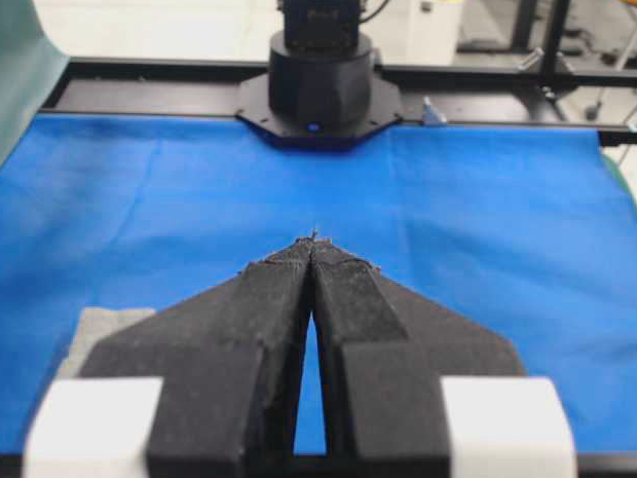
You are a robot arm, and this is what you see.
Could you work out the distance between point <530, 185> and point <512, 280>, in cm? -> 62.5cm
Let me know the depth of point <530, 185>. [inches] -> 28.2in
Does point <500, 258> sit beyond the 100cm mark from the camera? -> no
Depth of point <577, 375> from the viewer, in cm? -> 9.5cm
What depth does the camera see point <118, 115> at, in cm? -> 79.8cm
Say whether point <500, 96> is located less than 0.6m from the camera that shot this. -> no
